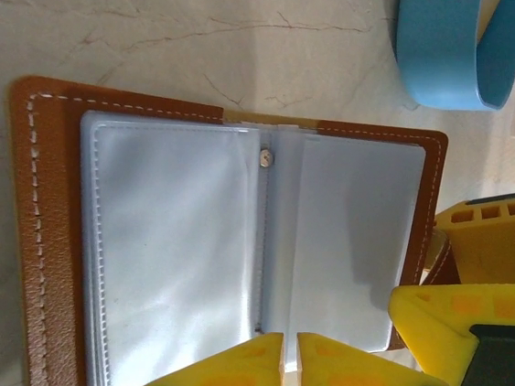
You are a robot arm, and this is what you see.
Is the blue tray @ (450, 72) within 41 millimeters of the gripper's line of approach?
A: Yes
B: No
B: No
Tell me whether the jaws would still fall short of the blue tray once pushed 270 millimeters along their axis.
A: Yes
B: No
B: No
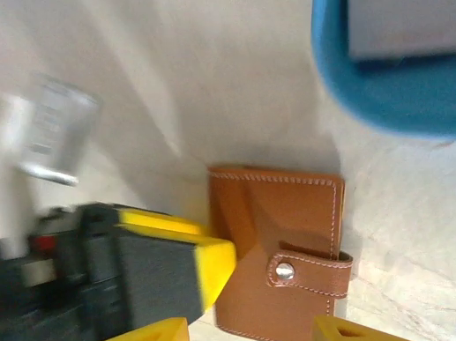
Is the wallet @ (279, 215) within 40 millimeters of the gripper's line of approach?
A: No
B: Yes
B: Yes
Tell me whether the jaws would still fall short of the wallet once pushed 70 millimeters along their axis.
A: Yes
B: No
A: Yes
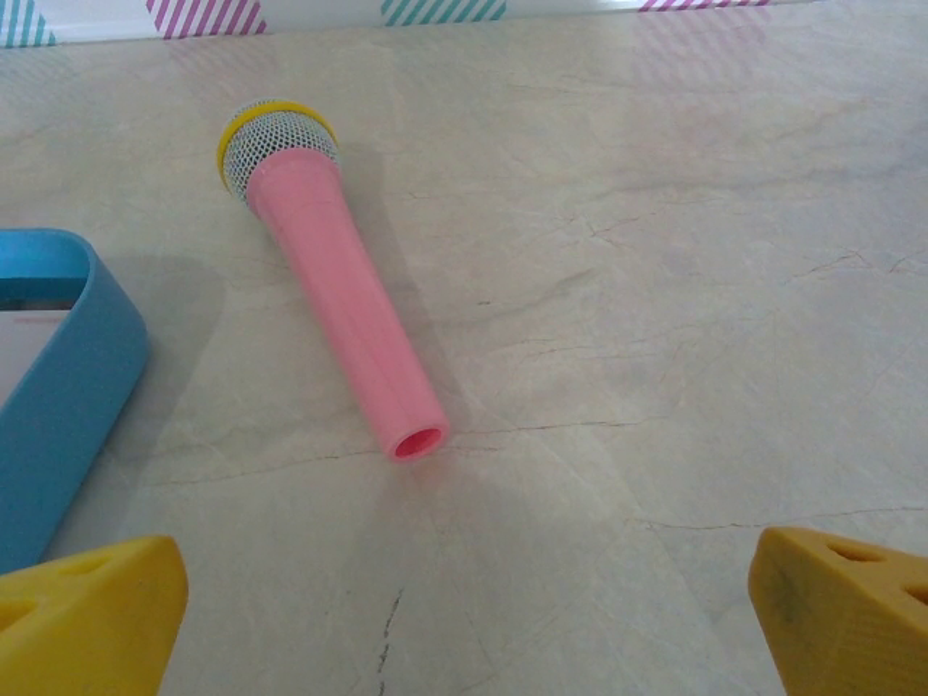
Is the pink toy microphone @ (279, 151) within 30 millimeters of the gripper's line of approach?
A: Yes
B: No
B: No
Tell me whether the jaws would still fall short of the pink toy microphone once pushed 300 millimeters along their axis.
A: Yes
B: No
B: No
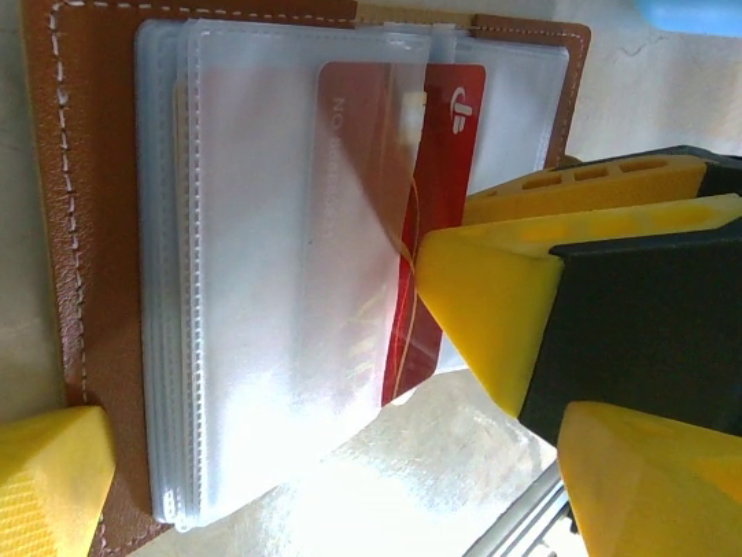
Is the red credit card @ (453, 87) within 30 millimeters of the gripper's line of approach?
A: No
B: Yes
A: No
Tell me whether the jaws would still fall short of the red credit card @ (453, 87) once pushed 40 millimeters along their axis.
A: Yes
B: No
A: Yes
